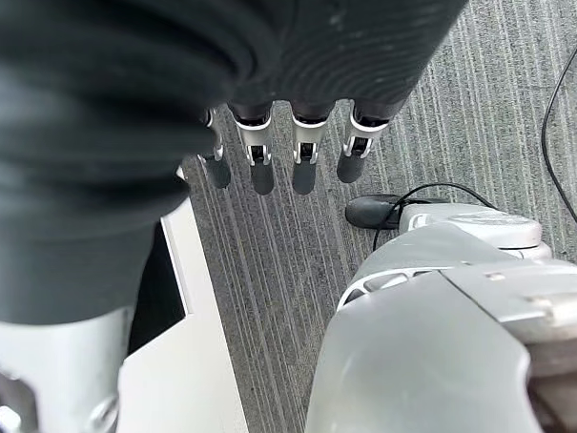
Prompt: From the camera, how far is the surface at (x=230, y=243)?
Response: Looks like 0.682 meters.

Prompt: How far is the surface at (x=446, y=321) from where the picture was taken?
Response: 0.104 meters.

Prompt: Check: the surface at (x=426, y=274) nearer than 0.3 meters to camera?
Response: Yes.

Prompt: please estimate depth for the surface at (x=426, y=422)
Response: That's 0.078 meters.

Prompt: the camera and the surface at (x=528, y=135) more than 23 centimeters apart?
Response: Yes.

